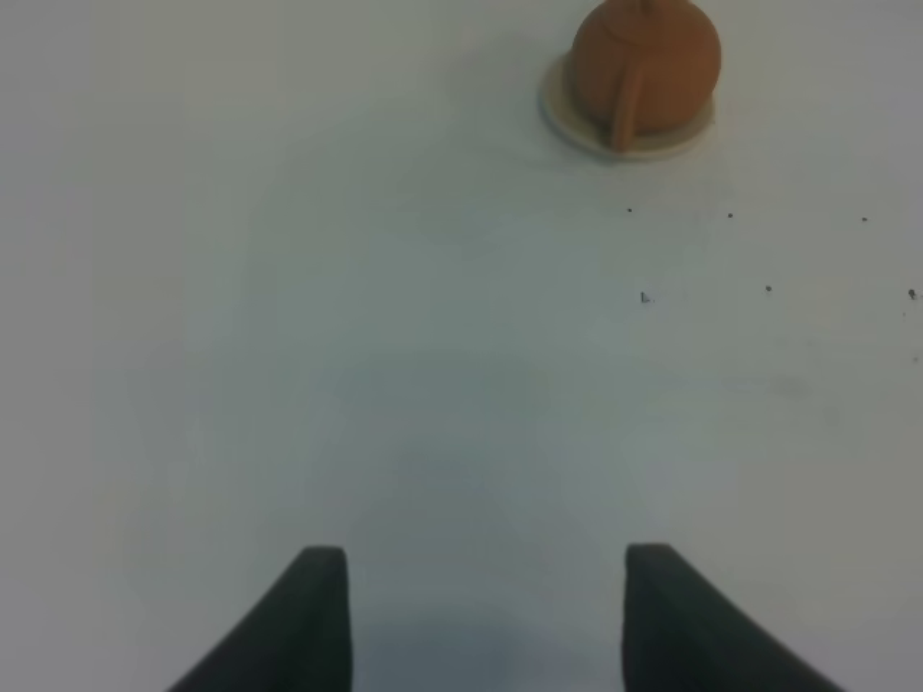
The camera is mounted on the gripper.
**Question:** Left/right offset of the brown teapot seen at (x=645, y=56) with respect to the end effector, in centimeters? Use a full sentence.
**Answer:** The TCP must translate sideways to align with the brown teapot seen at (x=645, y=56), by 9.1 cm to the right.

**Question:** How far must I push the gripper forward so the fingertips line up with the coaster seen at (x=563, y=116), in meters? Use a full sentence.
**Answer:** Looking down the gripper's axis, the fingertips are behind the coaster seen at (x=563, y=116) by 0.421 m.

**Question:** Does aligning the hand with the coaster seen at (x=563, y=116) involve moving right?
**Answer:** yes

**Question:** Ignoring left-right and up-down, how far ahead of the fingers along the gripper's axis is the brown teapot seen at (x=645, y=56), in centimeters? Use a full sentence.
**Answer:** Moving straight along its axis, the tool tip reaches the level of the brown teapot seen at (x=645, y=56) after 38.3 cm.

